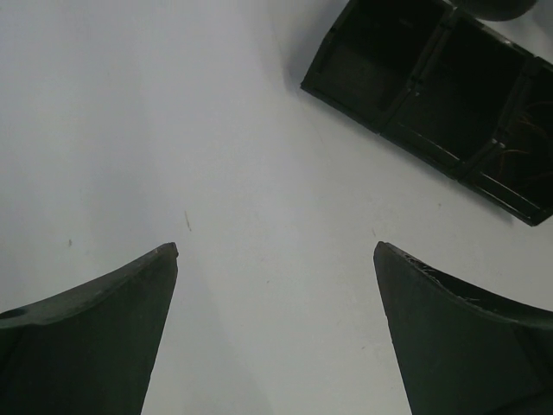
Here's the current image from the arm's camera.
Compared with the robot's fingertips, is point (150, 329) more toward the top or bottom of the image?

bottom

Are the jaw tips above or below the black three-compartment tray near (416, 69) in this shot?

below

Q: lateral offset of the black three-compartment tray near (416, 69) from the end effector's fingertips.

right by 168 millimetres

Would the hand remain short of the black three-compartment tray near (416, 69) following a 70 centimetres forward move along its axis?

no

